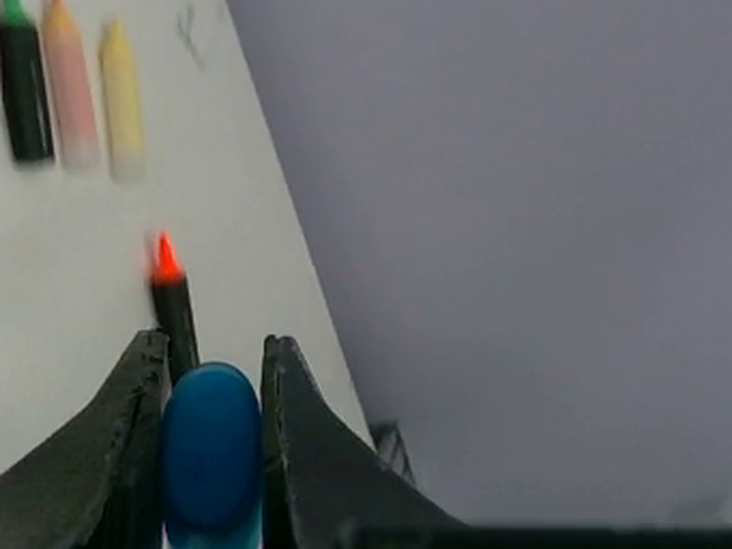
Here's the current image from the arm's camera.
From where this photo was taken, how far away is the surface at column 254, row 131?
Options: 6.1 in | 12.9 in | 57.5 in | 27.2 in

27.2 in

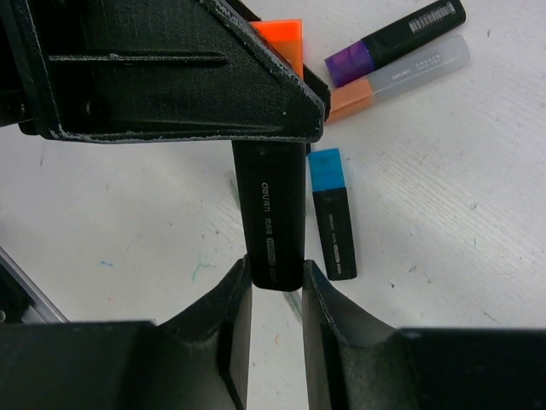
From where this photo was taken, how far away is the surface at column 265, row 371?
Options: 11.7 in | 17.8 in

11.7 in

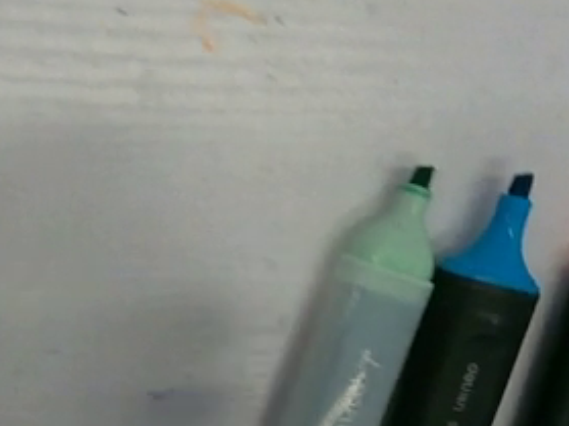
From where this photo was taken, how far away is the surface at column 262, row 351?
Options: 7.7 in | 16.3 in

7.7 in

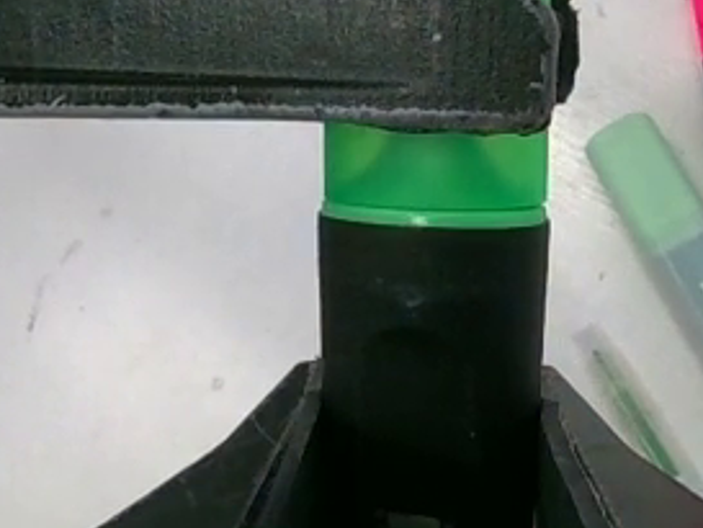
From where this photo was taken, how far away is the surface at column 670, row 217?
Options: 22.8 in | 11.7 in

11.7 in

